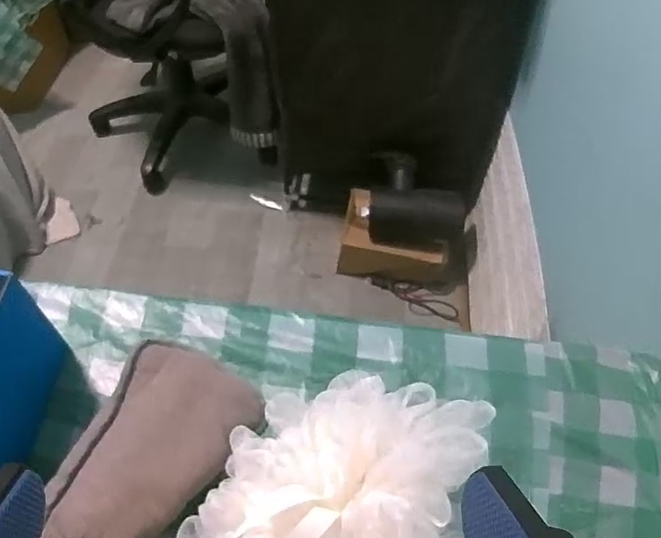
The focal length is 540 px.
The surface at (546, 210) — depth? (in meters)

The surface at (546, 210) sits about 0.830 m away.

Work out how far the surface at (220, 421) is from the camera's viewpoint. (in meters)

Roughly 0.340 m from the viewpoint.

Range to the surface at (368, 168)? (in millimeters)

Somewhere near 1250 mm.

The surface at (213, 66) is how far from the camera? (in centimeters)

That's 158.3 cm.

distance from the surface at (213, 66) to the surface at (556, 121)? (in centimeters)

They're about 114.0 cm apart.

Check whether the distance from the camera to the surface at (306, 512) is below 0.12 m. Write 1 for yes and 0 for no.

0

